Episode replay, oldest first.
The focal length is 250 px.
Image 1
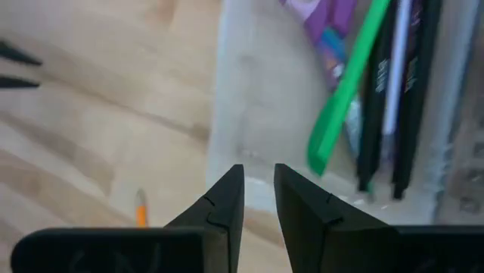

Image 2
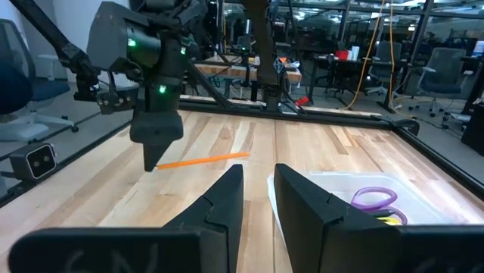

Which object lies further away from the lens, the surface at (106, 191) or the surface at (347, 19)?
the surface at (347, 19)
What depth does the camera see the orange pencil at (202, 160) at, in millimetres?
483 mm
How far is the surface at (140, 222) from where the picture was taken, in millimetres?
318 mm
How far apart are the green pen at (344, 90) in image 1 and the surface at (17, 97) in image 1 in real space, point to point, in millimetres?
335 mm
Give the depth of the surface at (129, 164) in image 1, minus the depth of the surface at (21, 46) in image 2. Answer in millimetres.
-2170 mm
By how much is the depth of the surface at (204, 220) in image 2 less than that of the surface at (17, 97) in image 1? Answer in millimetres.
212 mm
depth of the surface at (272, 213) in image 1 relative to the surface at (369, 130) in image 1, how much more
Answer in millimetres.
38 mm
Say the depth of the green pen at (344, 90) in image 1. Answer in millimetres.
157 mm
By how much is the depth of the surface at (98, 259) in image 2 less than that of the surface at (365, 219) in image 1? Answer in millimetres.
28 mm
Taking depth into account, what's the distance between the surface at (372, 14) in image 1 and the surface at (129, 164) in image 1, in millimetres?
227 mm
